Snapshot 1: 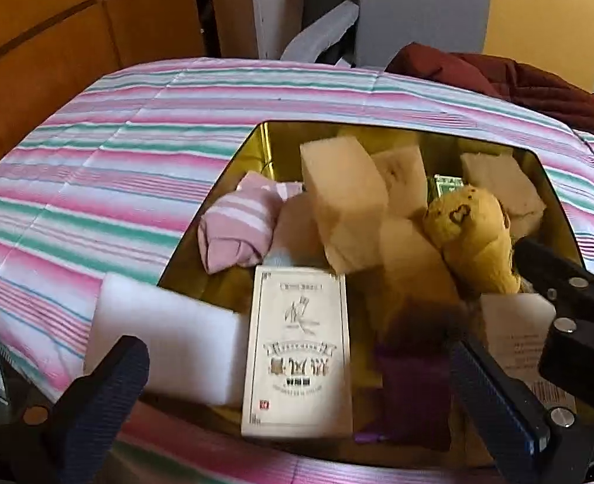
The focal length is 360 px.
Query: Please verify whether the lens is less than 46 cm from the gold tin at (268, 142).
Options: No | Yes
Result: Yes
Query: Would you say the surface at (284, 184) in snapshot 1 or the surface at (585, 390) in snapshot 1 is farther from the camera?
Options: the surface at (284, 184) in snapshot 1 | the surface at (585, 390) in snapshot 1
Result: the surface at (284, 184) in snapshot 1
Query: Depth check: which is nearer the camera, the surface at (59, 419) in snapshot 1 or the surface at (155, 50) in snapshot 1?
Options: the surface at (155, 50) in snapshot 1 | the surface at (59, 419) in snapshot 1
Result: the surface at (59, 419) in snapshot 1
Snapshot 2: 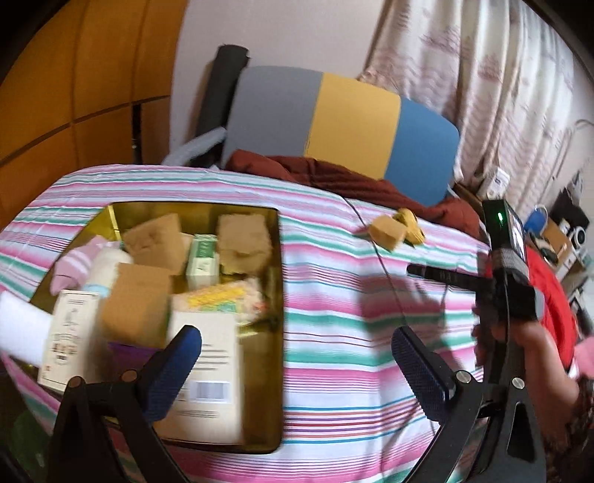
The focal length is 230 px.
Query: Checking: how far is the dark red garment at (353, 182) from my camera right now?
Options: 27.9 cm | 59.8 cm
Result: 59.8 cm
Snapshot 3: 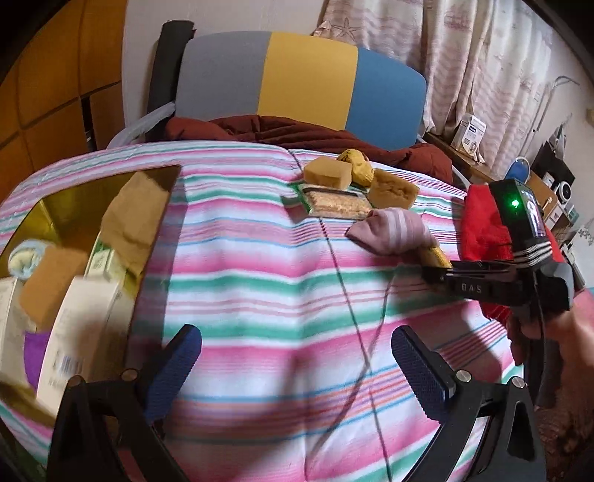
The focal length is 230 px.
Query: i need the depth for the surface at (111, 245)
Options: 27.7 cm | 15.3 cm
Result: 15.3 cm
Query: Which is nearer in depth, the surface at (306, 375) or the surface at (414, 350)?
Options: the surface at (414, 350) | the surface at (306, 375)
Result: the surface at (414, 350)
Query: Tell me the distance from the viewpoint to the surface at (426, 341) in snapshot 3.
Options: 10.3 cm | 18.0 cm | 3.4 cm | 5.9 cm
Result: 18.0 cm
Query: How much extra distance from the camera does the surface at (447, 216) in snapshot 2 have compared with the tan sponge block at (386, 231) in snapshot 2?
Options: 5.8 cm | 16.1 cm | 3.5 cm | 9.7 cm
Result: 16.1 cm
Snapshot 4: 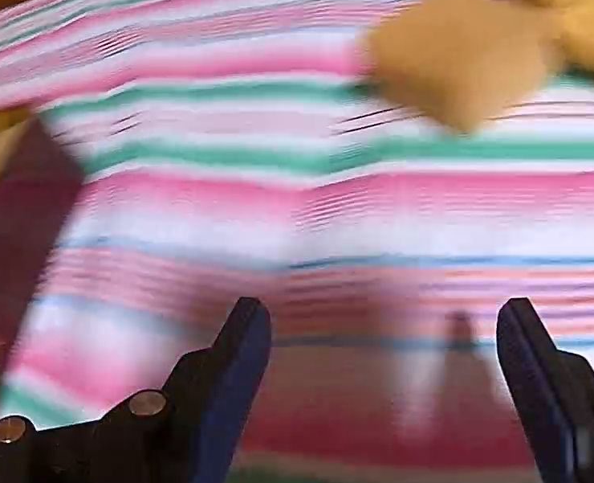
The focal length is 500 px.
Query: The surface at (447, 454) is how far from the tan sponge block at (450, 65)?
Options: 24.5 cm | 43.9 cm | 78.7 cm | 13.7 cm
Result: 13.7 cm
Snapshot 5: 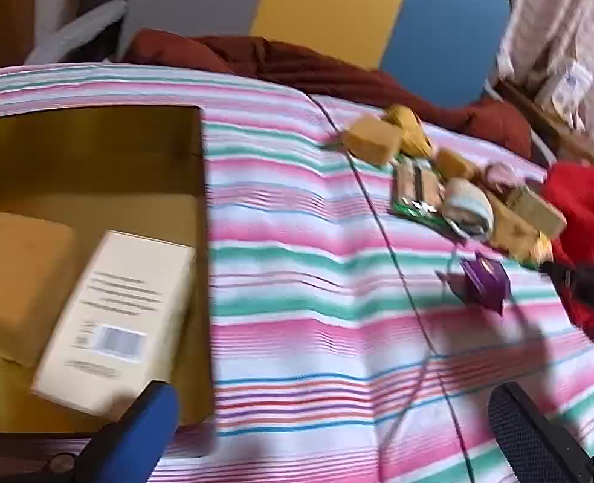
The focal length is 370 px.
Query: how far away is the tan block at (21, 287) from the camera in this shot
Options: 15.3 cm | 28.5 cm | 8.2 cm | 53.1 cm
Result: 15.3 cm
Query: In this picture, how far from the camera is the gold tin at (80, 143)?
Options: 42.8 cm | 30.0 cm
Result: 30.0 cm
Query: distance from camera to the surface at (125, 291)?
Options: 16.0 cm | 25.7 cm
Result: 16.0 cm
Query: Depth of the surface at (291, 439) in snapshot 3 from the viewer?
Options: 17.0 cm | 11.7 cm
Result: 11.7 cm
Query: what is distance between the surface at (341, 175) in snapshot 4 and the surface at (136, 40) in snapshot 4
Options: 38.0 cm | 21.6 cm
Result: 21.6 cm
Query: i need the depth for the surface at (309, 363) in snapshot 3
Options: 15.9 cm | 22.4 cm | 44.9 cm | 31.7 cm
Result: 15.9 cm
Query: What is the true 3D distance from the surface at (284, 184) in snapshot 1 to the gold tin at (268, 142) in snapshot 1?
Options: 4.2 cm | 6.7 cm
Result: 6.7 cm
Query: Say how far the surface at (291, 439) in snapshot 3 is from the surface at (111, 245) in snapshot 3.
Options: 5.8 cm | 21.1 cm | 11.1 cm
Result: 21.1 cm
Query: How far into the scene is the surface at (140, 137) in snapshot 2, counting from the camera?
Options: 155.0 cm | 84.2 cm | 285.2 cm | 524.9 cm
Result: 84.2 cm
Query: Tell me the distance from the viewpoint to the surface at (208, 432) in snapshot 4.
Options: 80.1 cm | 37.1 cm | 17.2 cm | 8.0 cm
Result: 8.0 cm
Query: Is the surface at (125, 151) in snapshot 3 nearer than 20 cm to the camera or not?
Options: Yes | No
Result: No
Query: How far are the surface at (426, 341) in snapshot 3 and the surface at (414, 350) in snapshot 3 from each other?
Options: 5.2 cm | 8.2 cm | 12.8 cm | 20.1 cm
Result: 12.8 cm
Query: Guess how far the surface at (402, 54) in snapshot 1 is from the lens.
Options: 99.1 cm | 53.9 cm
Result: 53.9 cm
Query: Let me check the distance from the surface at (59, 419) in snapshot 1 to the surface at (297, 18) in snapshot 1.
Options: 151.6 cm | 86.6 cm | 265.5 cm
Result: 151.6 cm
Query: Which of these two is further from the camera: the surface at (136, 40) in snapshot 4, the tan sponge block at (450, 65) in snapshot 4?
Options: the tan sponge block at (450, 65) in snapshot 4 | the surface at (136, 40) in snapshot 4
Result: the surface at (136, 40) in snapshot 4
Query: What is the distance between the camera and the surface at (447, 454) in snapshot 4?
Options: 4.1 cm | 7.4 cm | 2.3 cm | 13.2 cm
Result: 13.2 cm
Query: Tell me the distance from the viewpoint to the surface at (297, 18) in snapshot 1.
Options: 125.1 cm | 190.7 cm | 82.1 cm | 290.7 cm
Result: 125.1 cm
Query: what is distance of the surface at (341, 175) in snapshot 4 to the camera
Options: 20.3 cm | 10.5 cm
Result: 20.3 cm
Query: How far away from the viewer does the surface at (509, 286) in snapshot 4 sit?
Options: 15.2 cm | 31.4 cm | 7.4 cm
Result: 15.2 cm
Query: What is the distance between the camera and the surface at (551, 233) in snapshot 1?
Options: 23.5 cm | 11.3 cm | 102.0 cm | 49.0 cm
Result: 23.5 cm
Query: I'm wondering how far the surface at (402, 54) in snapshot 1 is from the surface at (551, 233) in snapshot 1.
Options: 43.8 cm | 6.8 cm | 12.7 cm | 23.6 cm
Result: 43.8 cm
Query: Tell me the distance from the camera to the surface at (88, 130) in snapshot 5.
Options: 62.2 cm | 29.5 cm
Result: 29.5 cm
